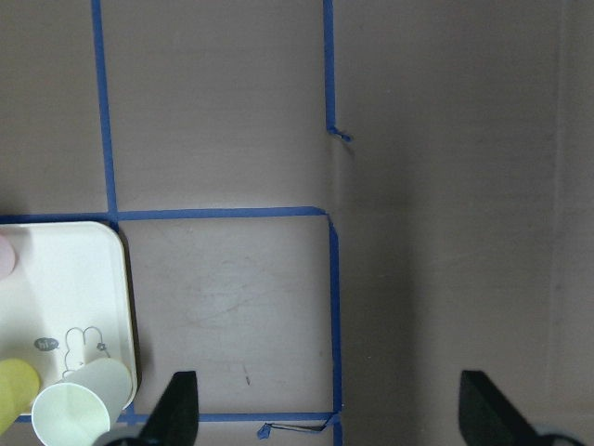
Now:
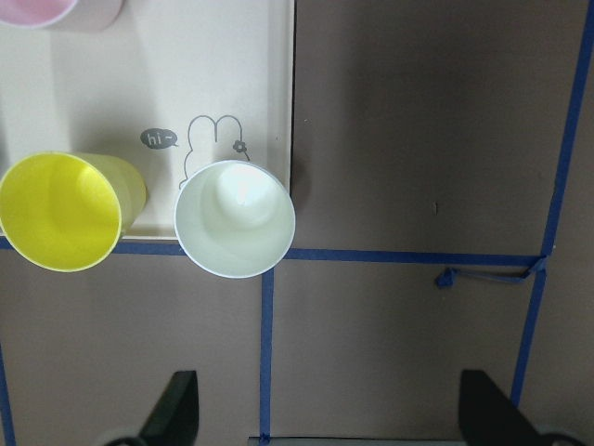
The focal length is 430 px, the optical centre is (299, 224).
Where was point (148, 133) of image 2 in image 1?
[39, 341]
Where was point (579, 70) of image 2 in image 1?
[333, 281]
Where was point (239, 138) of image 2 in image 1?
[100, 341]
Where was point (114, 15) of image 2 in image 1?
[10, 272]
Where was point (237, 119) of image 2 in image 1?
[97, 329]
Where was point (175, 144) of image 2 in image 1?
[58, 347]
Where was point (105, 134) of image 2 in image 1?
[10, 343]
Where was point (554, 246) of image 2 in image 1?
[343, 404]
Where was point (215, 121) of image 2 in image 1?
[83, 330]
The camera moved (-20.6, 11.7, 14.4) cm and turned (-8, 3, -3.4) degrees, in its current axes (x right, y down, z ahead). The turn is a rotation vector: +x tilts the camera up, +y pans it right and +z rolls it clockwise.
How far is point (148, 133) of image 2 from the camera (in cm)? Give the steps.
Same point in image 1: (39, 341)
Lens distortion: small
With the camera's turn undone = (39, 341) rotated by (8, -3, 3.4) degrees = (10, 265)
Parallax in x = 10 - 148 = -138 px
Pixels from centre = 10 - 299 = -289 px
Depth = (focal length × move right - pixels from centre × move ahead) / parallax = (430 × (-20.6) - (-289) × 14.4) / (-138) = (-8858 - (-4161.6)) / (-138) = -4696.4 / (-138) = 34.0 cm
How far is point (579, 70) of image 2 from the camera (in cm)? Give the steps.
Same point in image 1: (333, 281)
Lens distortion: small
With the camera's turn undone = (333, 281) rotated by (8, -3, 3.4) degrees = (309, 222)
Parallax in x = 309 - 579 = -270 px
Pixels from centre = 309 - 299 = 10 px
Depth = (focal length × move right - pixels from centre × move ahead) / parallax = (430 × (-20.6) - 10 × 14.4) / (-270) = (-8858 - 144) / (-270) = -9002 / (-270) = 33.3 cm
